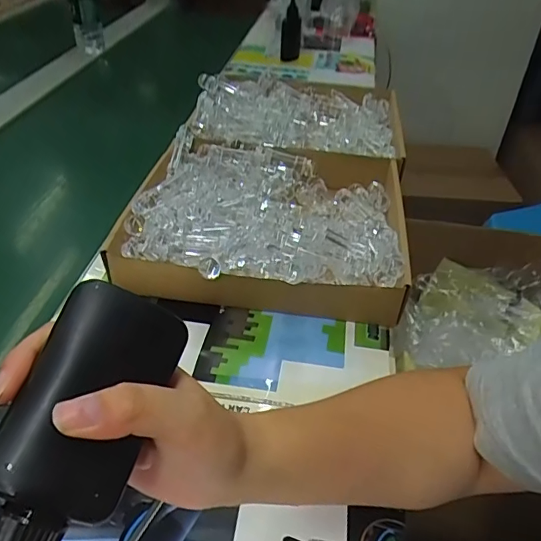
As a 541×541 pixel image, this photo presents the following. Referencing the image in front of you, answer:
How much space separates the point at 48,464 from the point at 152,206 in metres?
0.387

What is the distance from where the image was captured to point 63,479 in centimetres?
18.9

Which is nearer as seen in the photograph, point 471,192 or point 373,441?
point 373,441

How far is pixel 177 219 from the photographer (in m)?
0.504

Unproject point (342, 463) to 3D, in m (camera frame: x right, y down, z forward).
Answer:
(0.043, 0.115, 0.292)

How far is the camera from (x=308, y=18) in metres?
1.388

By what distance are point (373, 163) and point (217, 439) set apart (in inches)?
21.34

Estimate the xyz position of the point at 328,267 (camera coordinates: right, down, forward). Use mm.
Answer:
(58, -3, 487)

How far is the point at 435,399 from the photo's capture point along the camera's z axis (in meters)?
0.355

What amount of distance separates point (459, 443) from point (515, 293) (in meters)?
0.546

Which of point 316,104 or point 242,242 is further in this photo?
point 316,104

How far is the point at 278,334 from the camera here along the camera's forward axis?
1.588ft

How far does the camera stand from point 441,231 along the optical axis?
2.633ft

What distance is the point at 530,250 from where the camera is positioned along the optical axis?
77.8 centimetres

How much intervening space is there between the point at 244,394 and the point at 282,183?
0.314 metres

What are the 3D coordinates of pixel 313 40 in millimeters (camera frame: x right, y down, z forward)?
(121, -648, 1385)

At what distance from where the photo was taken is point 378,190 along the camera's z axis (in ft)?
2.173

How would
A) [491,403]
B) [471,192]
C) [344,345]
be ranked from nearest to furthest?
1. [491,403]
2. [344,345]
3. [471,192]

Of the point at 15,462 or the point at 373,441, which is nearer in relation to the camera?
the point at 15,462

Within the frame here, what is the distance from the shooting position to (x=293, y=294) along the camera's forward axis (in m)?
0.482

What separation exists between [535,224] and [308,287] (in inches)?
34.82

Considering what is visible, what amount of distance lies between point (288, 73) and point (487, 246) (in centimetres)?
60.9

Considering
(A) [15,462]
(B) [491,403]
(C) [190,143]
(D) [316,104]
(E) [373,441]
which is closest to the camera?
(A) [15,462]
